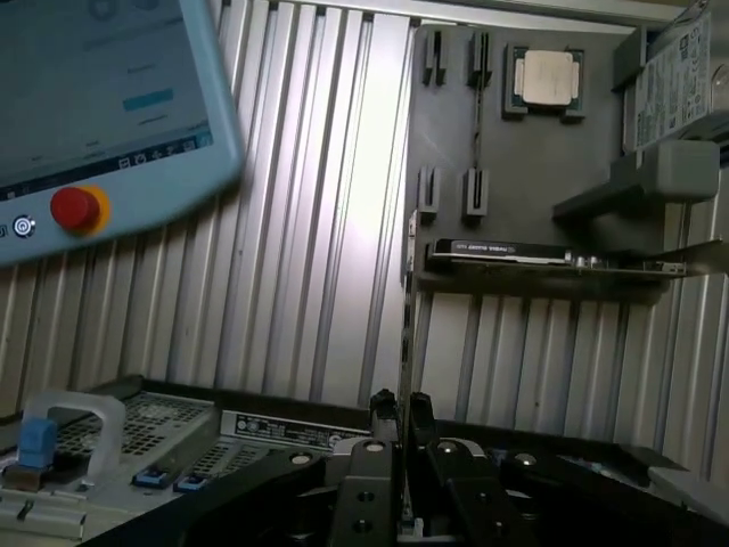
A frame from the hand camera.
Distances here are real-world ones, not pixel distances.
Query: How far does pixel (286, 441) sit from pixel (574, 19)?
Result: Around 0.413 meters.
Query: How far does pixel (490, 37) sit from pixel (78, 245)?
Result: Around 0.351 meters.
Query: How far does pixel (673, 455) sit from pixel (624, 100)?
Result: Around 0.281 meters.
